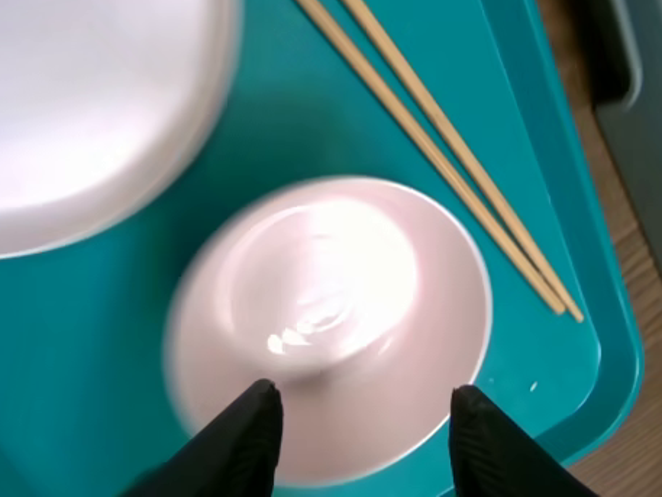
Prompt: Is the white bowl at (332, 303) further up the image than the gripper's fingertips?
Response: yes

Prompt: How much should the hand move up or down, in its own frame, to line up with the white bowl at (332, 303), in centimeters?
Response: down: 5 centimetres

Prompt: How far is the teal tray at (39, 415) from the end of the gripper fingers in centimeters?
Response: 19 centimetres

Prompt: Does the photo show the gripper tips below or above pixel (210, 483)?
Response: above

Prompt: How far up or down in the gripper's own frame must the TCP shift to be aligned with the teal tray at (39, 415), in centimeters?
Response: down: 9 centimetres

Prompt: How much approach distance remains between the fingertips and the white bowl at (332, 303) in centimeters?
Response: 11 centimetres

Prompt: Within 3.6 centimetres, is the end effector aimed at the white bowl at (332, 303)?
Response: no

